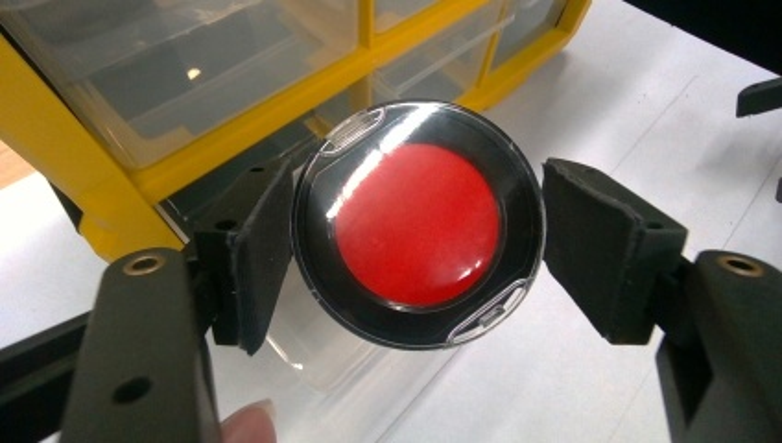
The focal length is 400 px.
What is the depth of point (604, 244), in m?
0.084
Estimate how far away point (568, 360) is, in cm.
24.5
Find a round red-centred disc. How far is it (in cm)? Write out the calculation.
Location: (415, 224)
Edges: (360, 167), (475, 282)
Size in the image = sqrt((475 - 360)^2 + (282 - 167)^2) = 163 px
Physical size: about 3.6 cm
Depth = focal length * physical size / size in the image = 400 * 3.6 / 163 = 8.8 cm
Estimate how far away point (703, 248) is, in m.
0.292
